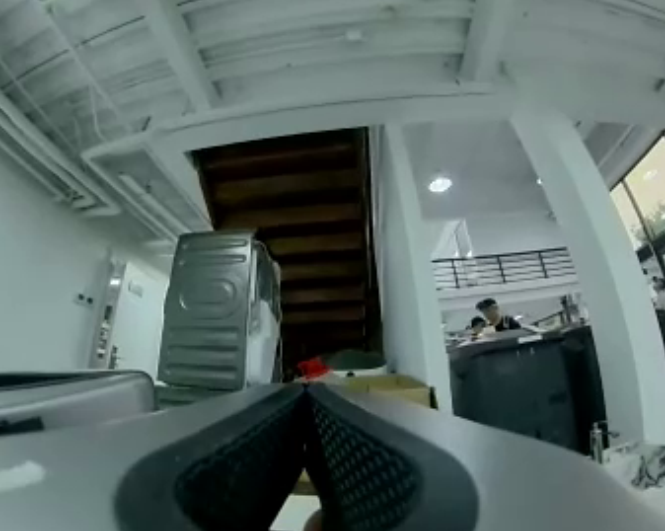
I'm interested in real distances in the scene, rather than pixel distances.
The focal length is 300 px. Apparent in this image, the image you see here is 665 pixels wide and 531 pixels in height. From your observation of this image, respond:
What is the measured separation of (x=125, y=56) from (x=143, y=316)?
8.099 feet

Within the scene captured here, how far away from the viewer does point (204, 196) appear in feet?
6.913

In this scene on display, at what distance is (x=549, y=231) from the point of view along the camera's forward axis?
648.1 centimetres

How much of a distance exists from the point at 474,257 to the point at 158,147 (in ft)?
21.576

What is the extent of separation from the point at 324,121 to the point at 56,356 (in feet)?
9.199

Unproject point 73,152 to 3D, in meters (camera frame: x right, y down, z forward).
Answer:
(-2.005, -0.848, 1.759)

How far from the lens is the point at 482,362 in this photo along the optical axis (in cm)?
127.7

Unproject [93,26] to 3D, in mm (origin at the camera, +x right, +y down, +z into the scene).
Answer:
(-1309, -1304, 1061)

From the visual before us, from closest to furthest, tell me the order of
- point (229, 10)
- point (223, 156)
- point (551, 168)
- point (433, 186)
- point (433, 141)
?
1. point (229, 10)
2. point (551, 168)
3. point (223, 156)
4. point (433, 141)
5. point (433, 186)

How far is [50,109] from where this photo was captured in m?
1.463

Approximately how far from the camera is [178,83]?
59.98 inches

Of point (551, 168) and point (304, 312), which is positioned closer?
point (551, 168)

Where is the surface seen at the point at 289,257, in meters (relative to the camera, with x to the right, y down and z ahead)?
(-0.374, -0.067, 2.562)

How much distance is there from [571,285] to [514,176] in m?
2.904

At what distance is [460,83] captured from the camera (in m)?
1.479

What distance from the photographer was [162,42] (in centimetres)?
111.1

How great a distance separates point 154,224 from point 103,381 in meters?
2.885

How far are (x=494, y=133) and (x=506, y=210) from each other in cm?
246.8

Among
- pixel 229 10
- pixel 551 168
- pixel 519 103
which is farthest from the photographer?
pixel 519 103

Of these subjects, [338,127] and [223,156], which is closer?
[338,127]

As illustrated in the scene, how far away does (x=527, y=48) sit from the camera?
1.391m

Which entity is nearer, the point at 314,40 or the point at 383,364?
the point at 314,40

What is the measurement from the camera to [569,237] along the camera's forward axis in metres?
1.292
